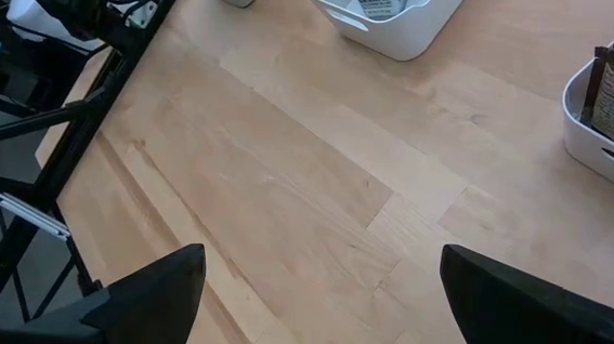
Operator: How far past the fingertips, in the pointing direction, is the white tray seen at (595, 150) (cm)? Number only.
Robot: 13.8
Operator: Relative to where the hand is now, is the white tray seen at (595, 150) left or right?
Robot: right
